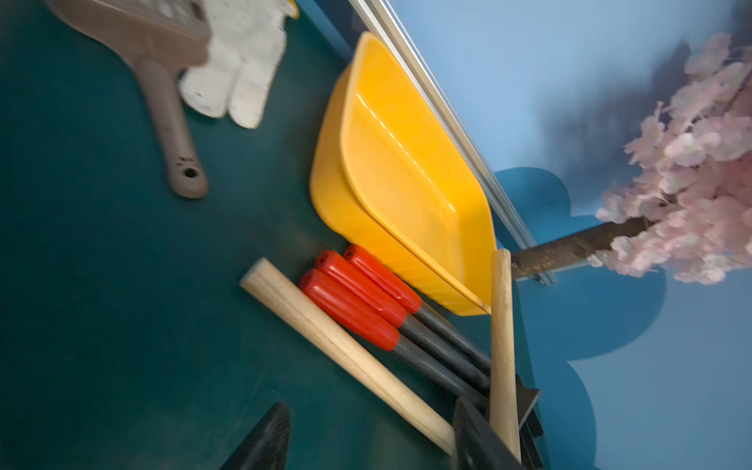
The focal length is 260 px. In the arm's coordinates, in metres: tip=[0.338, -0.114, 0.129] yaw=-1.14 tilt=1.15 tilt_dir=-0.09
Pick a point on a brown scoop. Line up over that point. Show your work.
Brown scoop: pixel (158, 33)
Spot straight below the gripper: (234, 399)
Offset right in the image ~ -0.101 m
Offset up in the image ~ 0.198 m
Image right, in the arm's axes = (cos(yaw), sin(yaw)) = (cos(-1.14), sin(-1.14)) = (0.418, -0.909)
Image up, in the arm's axes = (-sin(yaw), cos(yaw)) = (0.909, 0.418)
Move = offset right * image right + offset up * image up = -0.101 * (0.418, -0.909) + 0.198 * (0.909, 0.418) = (0.138, 0.175) m
Target = tip + move = (0.338, -0.114) + (0.138, 0.175) = (0.476, 0.061) m
Length of the move = sqrt(0.138**2 + 0.175**2) = 0.223 m
Lined up before moving (within 0.02 m)? 0.223 >= 0.02, so no
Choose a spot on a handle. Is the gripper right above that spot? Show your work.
Handle: pixel (186, 178)
Spot straight below the gripper: (234, 399)
Offset right in the image ~ -0.061 m
Offset up in the image ~ 0.118 m
Image right, in the arm's axes = (cos(yaw), sin(yaw)) = (cos(-1.14), sin(-1.14)) = (0.418, -0.909)
Image up, in the arm's axes = (-sin(yaw), cos(yaw)) = (0.909, 0.418)
Move = offset right * image right + offset up * image up = -0.061 * (0.418, -0.909) + 0.118 * (0.909, 0.418) = (0.082, 0.105) m
Target = tip + move = (0.338, -0.114) + (0.082, 0.105) = (0.420, -0.009) m
Length of the move = sqrt(0.082**2 + 0.105**2) = 0.133 m
Lined up (within 0.02 m)? 0.133 >= 0.02, so no
